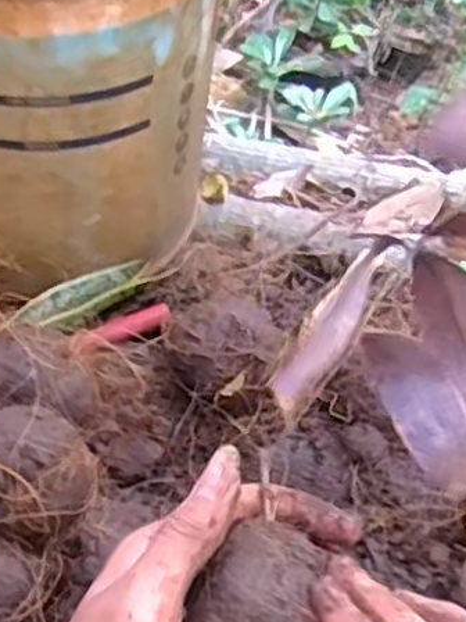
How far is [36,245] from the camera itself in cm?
42.9

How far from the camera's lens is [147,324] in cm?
46.0

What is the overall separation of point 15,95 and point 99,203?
0.242 feet

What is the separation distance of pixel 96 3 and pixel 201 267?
0.584 feet

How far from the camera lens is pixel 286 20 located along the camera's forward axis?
6.261 feet

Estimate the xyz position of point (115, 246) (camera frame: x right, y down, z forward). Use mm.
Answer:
(-61, -33, 446)

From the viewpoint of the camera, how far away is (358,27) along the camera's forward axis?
1973mm

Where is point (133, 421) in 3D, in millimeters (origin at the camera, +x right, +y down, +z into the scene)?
(-49, 55, 420)

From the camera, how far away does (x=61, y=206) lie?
16.44 inches

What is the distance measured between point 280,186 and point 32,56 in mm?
232

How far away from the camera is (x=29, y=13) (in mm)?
341

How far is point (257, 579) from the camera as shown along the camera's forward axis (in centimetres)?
26.5

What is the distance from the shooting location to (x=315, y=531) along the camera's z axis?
0.292 m

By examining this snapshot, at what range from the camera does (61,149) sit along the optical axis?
39.4 cm

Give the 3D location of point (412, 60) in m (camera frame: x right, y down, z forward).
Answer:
(0.414, -0.582, 2.173)

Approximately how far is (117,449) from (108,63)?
17.8 centimetres
